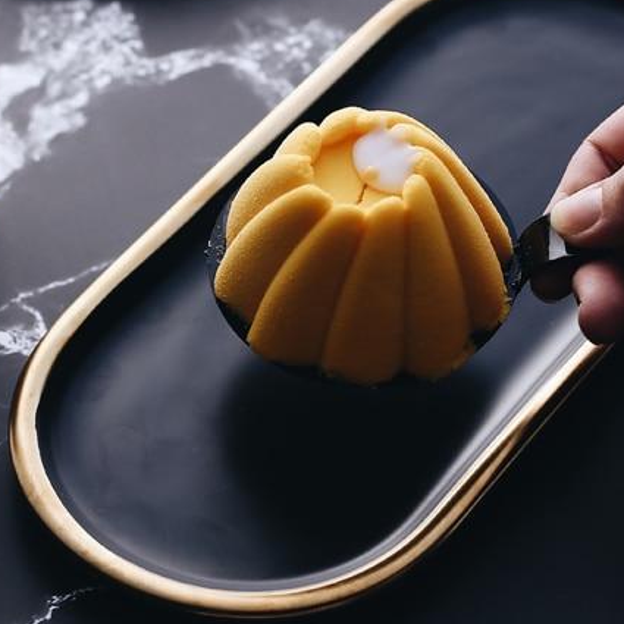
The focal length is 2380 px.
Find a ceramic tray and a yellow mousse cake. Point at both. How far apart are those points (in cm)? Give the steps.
Ceramic tray: at (310, 445), depth ~ 56.5 cm
Yellow mousse cake: at (366, 253), depth ~ 55.1 cm
Offset across the image ~ 4.8 cm
Depth offset = 56.5 - 55.1 = 1.4 cm
Total distance = sqrt(offset across the image**2 + depth offset**2) = sqrt(4.8**2 + 1.4**2) = 5.0 cm
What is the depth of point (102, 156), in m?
0.628
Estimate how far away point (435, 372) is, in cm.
56.5
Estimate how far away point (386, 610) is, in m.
0.552
